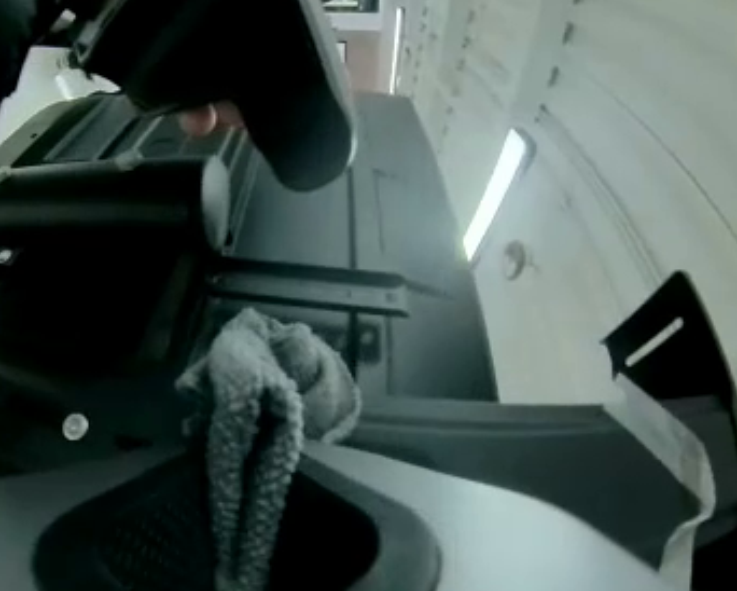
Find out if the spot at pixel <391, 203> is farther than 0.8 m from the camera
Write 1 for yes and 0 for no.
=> 0
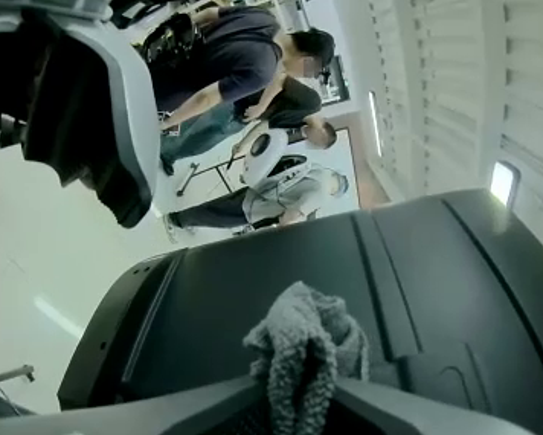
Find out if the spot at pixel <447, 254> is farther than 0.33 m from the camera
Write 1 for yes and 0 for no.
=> 0
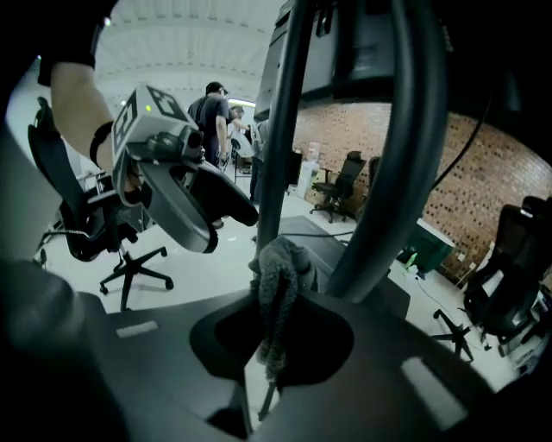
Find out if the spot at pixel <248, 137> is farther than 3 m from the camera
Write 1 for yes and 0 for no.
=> 0
